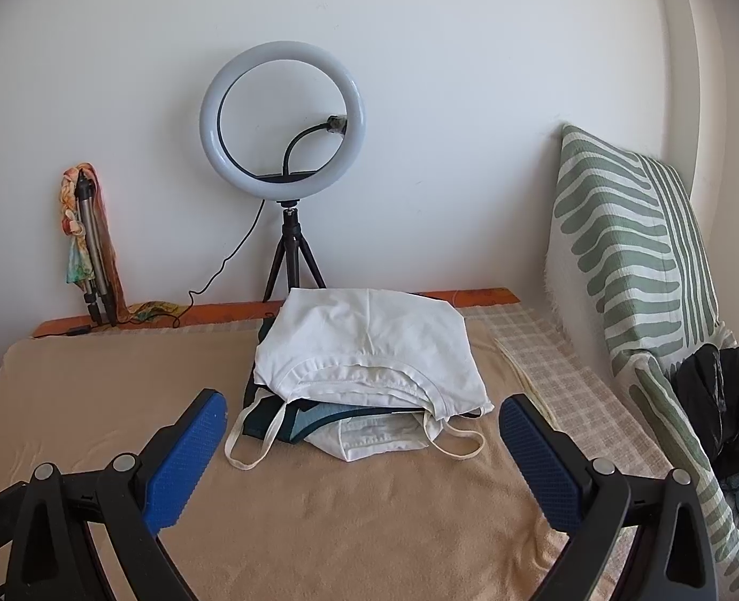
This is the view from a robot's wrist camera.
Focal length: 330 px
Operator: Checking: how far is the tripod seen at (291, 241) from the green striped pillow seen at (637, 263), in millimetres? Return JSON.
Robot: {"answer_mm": 661}
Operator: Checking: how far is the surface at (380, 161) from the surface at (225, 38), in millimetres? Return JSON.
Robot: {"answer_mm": 363}
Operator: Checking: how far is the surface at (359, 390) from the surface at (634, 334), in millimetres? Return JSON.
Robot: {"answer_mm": 489}
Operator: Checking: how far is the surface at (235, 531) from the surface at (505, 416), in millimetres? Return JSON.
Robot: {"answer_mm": 296}
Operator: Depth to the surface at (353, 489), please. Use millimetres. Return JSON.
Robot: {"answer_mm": 301}
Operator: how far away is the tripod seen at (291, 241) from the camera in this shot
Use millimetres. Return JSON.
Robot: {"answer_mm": 528}
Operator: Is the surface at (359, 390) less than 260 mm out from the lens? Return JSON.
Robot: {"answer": false}
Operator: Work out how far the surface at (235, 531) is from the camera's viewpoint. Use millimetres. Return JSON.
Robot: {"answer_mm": 245}
